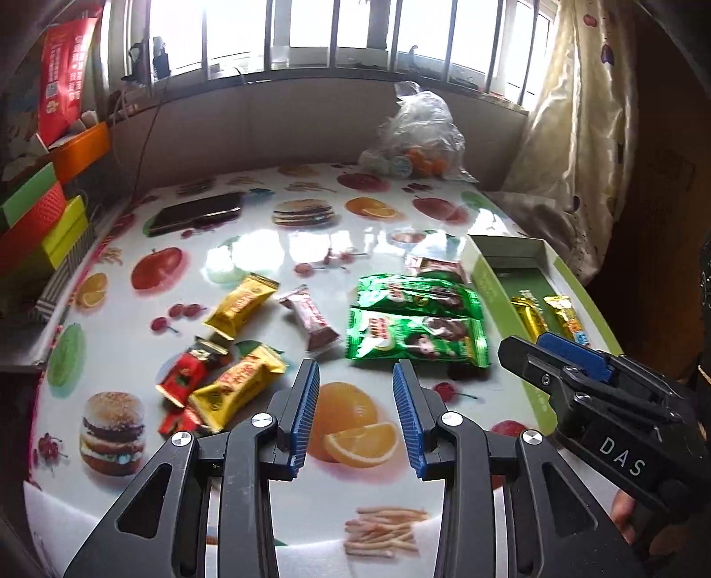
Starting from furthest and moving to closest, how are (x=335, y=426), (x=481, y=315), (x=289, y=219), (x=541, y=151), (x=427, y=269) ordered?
1. (x=541, y=151)
2. (x=289, y=219)
3. (x=427, y=269)
4. (x=481, y=315)
5. (x=335, y=426)

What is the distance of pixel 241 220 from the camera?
366mm

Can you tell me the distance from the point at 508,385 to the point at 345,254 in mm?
230

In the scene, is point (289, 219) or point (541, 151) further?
point (541, 151)

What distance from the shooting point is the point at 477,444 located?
65 millimetres

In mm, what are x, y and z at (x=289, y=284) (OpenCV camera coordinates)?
(-68, -15, 284)

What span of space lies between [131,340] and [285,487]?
0.702 feet

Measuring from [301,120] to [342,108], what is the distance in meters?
0.095

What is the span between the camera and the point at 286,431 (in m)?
0.073

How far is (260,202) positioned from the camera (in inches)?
16.01

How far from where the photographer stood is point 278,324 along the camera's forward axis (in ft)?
0.810

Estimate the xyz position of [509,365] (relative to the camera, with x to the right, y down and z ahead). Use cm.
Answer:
(8.4, 3.6, 12.8)

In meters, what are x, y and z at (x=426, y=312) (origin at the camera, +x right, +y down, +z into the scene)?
(0.070, 0.014, 0.259)

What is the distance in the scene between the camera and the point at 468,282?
0.961ft

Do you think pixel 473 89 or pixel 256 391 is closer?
pixel 256 391

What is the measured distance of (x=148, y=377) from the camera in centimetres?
19.2

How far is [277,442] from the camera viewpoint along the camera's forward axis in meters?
0.072

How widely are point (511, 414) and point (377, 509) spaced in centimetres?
13.8

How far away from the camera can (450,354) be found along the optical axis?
0.720 ft

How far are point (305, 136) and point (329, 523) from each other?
2.103ft

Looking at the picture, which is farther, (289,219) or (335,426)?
(289,219)

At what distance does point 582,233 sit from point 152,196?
1.024 metres

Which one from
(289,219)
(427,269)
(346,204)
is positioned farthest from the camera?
(346,204)
